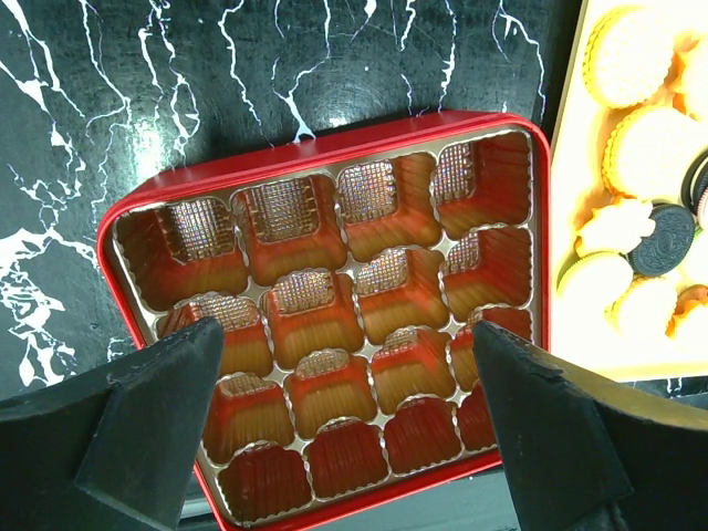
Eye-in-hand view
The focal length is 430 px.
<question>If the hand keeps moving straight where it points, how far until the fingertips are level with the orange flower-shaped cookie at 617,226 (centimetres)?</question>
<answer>9.6 cm</answer>
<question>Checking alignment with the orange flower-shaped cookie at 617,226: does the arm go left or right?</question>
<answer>Right</answer>
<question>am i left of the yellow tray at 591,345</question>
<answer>Yes</answer>
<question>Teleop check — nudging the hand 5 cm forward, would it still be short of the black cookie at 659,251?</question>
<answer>Yes</answer>
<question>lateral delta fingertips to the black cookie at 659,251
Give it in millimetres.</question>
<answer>190 mm right</answer>
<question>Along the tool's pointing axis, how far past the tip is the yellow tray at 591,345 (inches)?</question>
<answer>2.8 in</answer>
